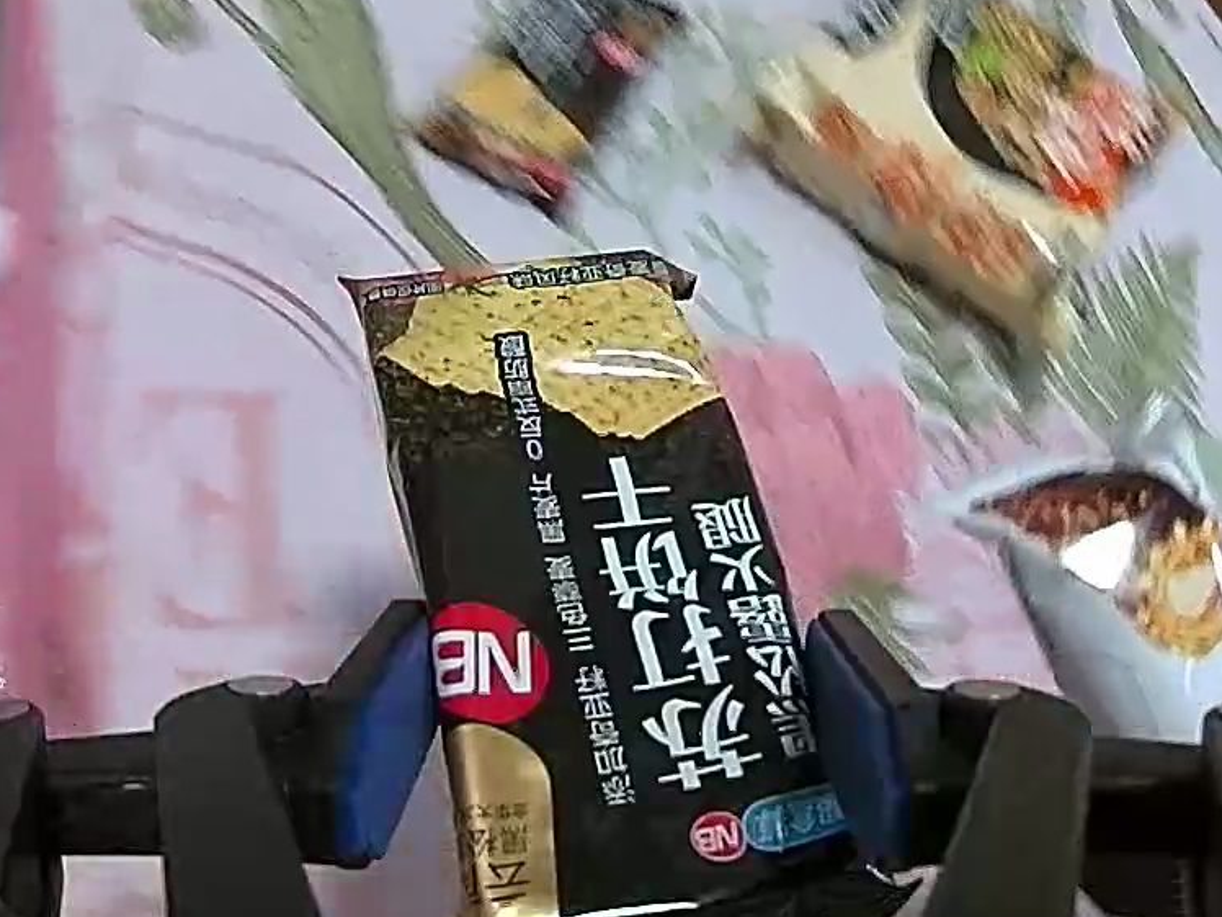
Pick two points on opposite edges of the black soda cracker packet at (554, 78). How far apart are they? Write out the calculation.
Actual span ≈ 5.2 cm
Edge pixels: (495, 39), (612, 117)
Apparent span = √((612 - 495)² + (117 - 39)²) = 141 px
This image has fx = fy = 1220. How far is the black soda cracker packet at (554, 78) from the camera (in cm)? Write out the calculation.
Distance = focal length × actual span / apparent span = 1220 × 5.2 / 141 = 45.0 cm
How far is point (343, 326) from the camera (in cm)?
36.6
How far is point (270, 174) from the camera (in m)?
0.390
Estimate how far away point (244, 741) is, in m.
0.092
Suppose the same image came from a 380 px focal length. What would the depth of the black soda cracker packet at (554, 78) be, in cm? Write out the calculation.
Distance = focal length × actual span / apparent span = 380 × 5.2 / 141 = 14.0 cm
